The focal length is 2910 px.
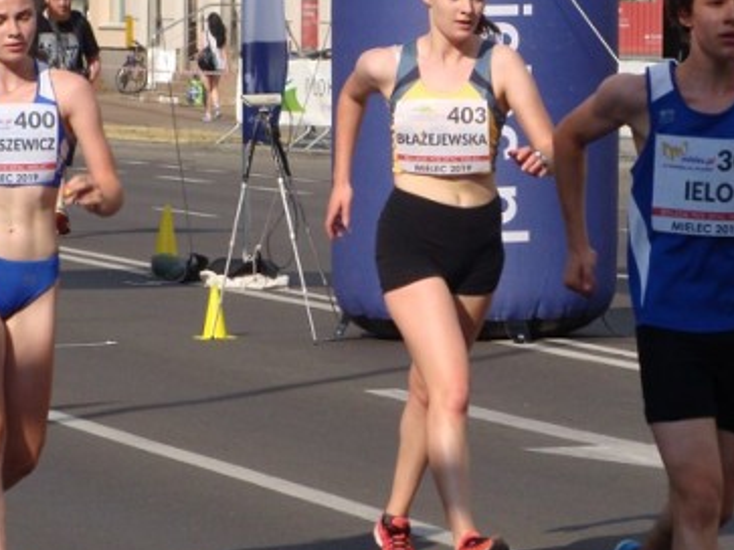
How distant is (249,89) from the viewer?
18.6m

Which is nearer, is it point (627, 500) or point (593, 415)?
point (627, 500)

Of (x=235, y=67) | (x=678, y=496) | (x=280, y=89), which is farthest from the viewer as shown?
(x=235, y=67)

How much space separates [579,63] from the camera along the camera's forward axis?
15.6 meters

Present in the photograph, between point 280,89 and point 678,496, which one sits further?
point 280,89

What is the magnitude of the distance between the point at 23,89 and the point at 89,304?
10171 mm

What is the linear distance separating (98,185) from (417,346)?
1306mm

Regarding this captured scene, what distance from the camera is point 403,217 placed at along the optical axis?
9024 millimetres

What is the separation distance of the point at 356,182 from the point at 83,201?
7912mm

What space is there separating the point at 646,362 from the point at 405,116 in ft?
7.87

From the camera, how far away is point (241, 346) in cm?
1579

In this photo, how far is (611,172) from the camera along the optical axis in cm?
1599

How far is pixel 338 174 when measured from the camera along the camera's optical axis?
9630 millimetres

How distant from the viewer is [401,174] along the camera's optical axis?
913 centimetres

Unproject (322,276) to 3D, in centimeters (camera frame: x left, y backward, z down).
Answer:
(30, -1998, 1)

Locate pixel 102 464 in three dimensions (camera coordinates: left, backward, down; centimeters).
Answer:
(103, -1129, 73)

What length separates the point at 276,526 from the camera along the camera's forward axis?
9.80 meters

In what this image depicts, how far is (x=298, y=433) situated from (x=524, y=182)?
3.79 metres

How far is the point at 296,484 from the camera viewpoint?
1079 cm

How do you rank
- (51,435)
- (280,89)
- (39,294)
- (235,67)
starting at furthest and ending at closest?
(235,67) → (280,89) → (51,435) → (39,294)

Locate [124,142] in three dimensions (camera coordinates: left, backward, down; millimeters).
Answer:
(3624, -43590, -1978)

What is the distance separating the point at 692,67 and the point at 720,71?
89 millimetres
